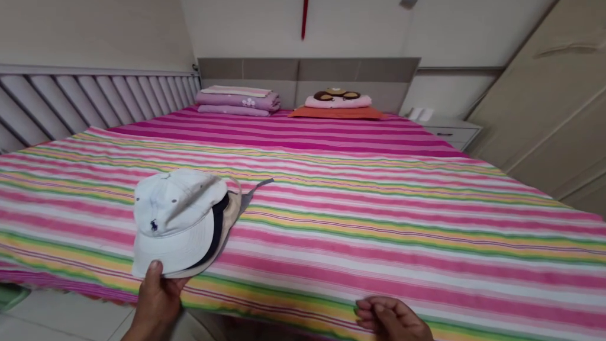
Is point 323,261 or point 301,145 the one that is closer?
point 323,261

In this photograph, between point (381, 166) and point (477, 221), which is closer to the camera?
point (477, 221)

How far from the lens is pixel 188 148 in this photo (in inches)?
32.11

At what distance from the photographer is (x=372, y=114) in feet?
5.193

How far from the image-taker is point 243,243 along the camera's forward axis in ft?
1.272

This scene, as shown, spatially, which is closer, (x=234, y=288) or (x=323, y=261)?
(x=234, y=288)

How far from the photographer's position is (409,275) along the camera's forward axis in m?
0.376

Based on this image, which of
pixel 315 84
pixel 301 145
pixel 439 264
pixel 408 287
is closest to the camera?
pixel 408 287

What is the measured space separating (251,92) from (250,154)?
3.416ft

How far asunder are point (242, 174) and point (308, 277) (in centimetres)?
44.9

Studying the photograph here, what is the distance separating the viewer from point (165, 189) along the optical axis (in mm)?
295

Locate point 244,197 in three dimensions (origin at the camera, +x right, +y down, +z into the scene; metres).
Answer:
(-0.174, 0.107, 0.528)

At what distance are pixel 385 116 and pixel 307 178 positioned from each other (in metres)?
1.324

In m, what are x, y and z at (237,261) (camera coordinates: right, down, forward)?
(-0.132, 0.242, 0.351)

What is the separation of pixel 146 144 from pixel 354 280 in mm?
1087

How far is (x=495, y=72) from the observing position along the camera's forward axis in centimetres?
184.5

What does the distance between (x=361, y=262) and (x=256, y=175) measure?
449 millimetres

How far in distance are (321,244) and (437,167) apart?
682mm

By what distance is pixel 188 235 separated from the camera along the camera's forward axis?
30.7cm

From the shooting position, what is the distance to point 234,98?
4.856 feet

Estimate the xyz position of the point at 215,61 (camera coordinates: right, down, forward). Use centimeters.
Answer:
(-83.5, -137.9, 170.3)

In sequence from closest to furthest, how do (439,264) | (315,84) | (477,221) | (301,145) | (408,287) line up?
1. (408,287)
2. (439,264)
3. (477,221)
4. (301,145)
5. (315,84)

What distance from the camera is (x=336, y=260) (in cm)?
37.8
